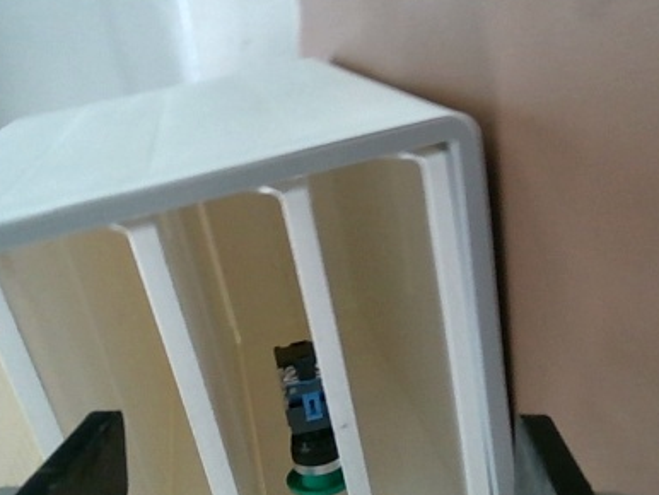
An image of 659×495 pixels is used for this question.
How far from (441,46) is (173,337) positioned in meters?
0.197

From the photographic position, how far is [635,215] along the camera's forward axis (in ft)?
0.686

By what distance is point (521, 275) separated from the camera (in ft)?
1.012

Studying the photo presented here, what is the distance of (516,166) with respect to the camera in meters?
0.286

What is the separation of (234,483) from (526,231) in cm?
18.8

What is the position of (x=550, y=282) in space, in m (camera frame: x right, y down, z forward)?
(0.095, 0.015, 0.282)

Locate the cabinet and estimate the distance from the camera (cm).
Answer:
[221, 151], 30.7 cm

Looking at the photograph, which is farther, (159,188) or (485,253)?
(485,253)

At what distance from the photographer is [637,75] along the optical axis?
191mm

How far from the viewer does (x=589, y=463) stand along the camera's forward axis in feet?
0.933

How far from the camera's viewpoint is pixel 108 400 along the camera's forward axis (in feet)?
1.316

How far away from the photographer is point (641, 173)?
0.662 feet

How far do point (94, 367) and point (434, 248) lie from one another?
0.681 feet

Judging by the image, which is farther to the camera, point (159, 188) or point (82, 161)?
point (82, 161)

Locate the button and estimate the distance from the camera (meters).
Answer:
(308, 442), 0.362 meters

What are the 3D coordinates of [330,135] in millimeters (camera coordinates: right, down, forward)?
(1, -50, 293)

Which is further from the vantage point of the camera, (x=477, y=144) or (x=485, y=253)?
(x=485, y=253)

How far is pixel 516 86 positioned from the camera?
268 millimetres

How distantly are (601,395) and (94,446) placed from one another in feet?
0.647
